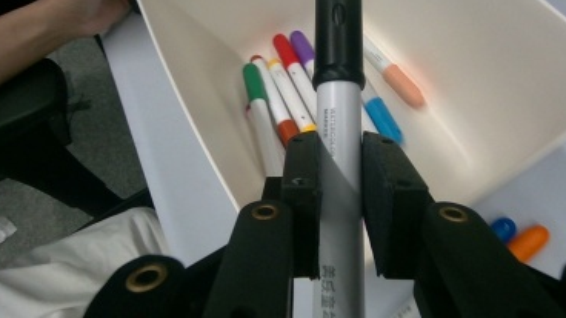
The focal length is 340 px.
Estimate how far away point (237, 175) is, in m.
0.18
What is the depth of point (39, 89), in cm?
35.9
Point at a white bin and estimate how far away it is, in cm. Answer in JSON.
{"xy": [565, 49], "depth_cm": 16.5}
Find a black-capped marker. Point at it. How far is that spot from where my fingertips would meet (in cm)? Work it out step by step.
Where the fingertips would meet: pixel (332, 153), depth: about 11.2 cm
Black-capped marker: pixel (337, 65), depth: about 10.2 cm
Ahead = object depth - fingertip depth = 10.2 - 11.2 = -1.0 cm
Right of the fingertips: about 0.1 cm
Down from the fingertips: about -2.7 cm
Straight-line distance = sqrt(ahead^2 + right^2 + down^2) = sqrt((-1.0)^2 + 0.1^2 + (-2.7)^2) = 2.9 cm
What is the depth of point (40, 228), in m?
1.08
